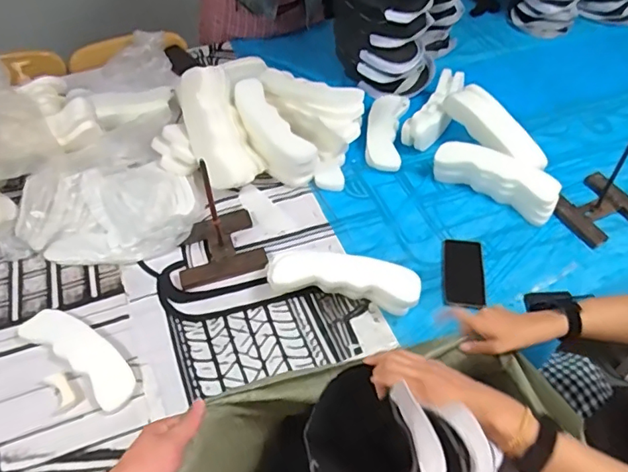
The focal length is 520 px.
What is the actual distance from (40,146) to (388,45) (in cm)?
86.2

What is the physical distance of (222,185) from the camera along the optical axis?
1.146 metres

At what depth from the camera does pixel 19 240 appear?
1.073 m

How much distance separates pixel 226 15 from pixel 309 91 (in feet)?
1.552

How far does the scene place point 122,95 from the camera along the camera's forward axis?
1283mm

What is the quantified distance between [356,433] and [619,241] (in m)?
0.736

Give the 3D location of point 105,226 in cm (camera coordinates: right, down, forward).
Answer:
(-42.7, -2.0, 107.1)

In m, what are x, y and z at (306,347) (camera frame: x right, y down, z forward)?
(-0.013, 0.197, 0.924)

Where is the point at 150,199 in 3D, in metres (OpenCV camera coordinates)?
(-0.334, -0.075, 1.071)

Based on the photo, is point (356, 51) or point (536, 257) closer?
point (536, 257)

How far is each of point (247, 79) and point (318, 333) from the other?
632mm

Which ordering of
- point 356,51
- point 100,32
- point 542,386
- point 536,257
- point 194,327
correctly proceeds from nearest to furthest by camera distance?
point 542,386 → point 194,327 → point 536,257 → point 356,51 → point 100,32

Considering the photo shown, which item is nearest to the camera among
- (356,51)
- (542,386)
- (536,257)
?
(542,386)

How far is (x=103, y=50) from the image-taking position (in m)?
1.469

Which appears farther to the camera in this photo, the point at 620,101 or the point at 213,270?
the point at 620,101

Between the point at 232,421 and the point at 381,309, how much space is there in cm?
41.0

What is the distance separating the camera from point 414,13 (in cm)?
128.8

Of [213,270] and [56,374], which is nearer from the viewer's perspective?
[56,374]

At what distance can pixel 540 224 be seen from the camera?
3.643ft

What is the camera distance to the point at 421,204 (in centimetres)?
115.0

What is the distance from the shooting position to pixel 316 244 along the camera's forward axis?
3.558 feet

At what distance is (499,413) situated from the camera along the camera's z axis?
56.9 centimetres

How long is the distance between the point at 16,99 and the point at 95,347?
22.80 inches
